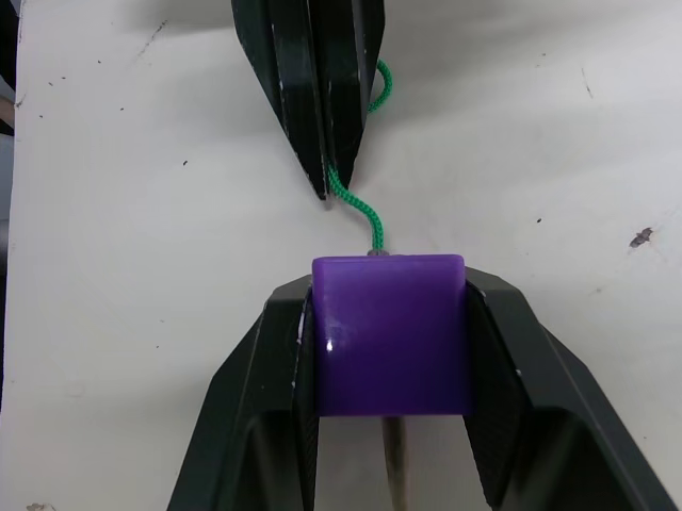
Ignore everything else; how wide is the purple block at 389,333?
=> Around 2.7 centimeters
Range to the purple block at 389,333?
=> Around 7.7 centimeters
